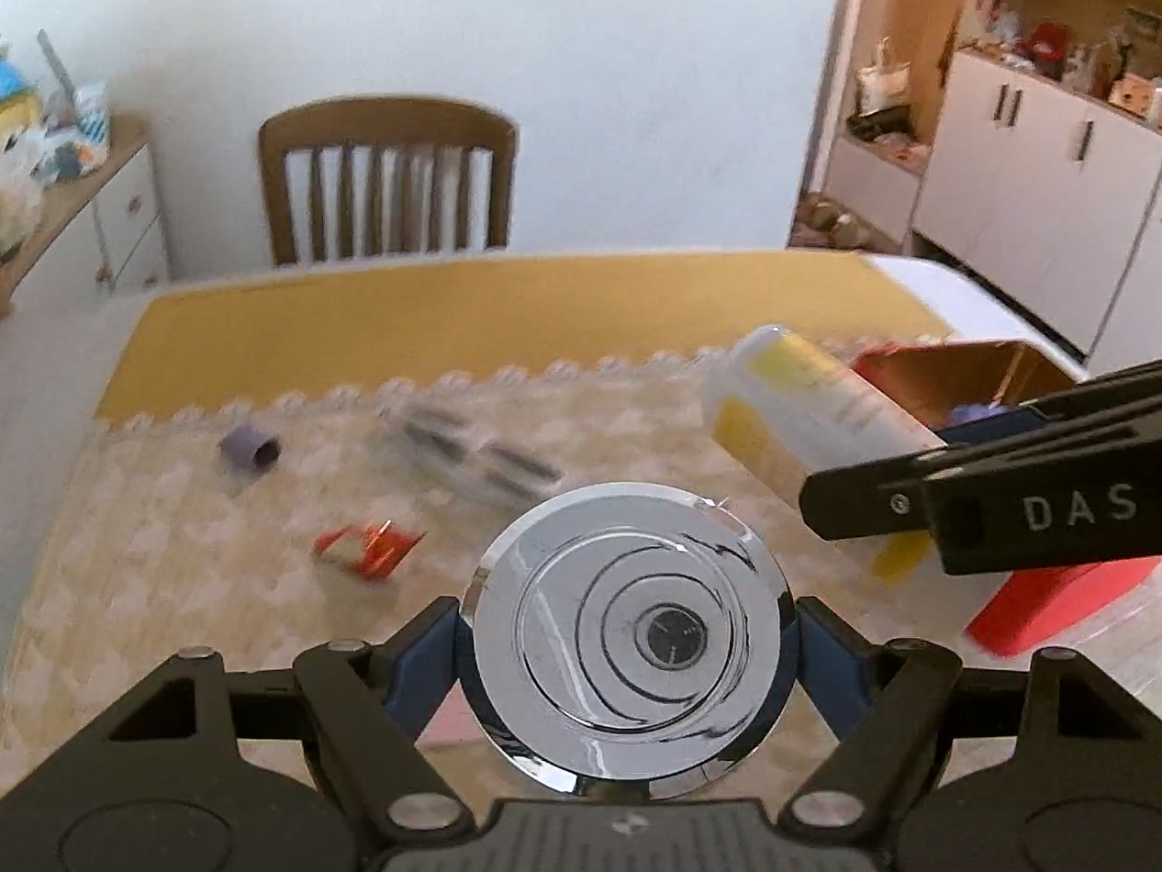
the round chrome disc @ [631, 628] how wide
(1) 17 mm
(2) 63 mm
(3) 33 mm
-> 2
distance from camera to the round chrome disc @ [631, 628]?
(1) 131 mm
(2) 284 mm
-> 1
